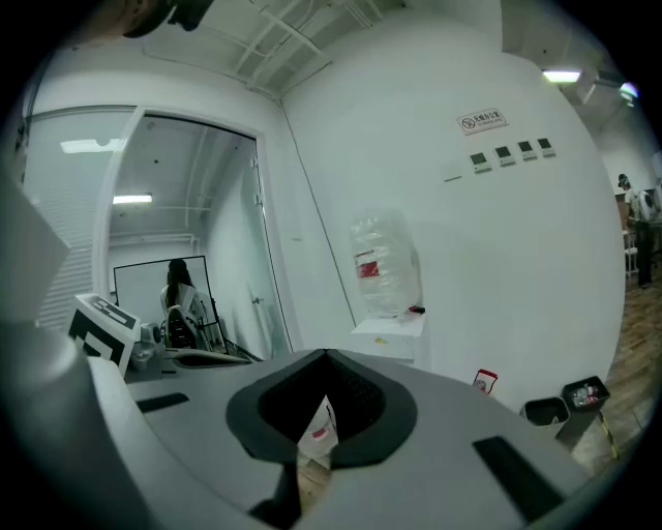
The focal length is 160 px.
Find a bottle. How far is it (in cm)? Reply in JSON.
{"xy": [385, 267], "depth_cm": 57.7}
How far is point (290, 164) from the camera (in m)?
1.158
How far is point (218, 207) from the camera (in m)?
2.467
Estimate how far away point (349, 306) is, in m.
0.968
